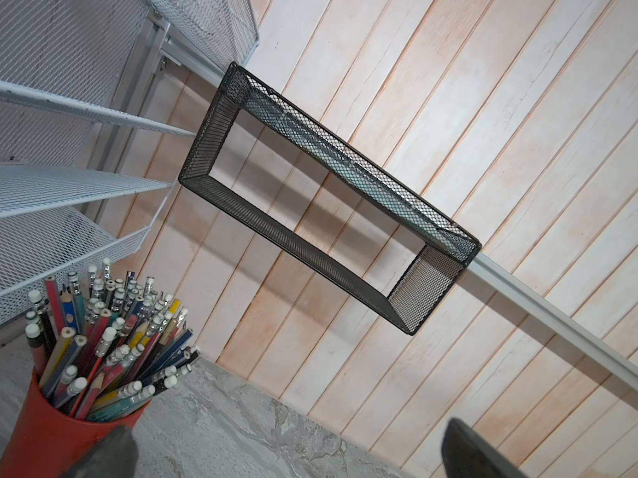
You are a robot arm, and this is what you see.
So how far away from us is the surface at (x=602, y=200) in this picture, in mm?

approximately 533 millimeters

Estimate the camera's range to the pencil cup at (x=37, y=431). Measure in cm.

approximately 19.9 centimeters

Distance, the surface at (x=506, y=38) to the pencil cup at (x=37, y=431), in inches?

approximately 26.1 inches

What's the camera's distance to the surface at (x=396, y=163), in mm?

approximately 491 millimeters

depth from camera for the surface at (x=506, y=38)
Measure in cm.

approximately 47.2 centimeters

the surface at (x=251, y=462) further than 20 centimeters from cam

yes

